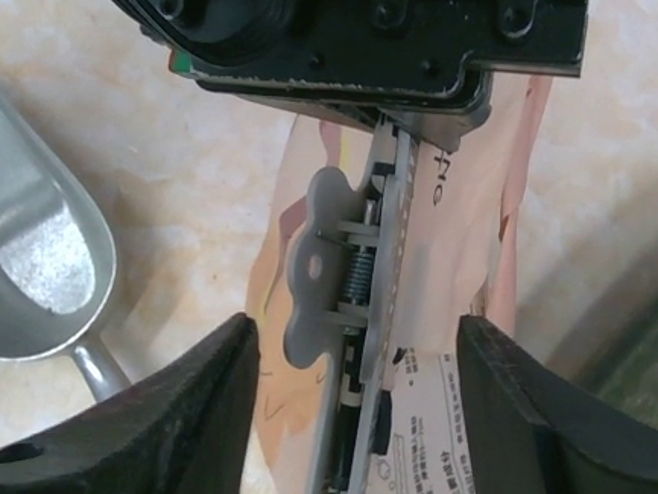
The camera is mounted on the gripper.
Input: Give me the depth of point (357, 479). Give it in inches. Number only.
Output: 6.4
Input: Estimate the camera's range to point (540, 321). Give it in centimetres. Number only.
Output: 33.2
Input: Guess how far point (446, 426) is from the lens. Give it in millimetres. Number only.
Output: 199
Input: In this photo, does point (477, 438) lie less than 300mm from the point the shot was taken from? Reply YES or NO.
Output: YES.
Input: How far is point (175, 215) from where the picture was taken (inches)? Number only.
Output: 13.3
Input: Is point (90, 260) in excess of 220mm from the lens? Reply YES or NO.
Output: YES.
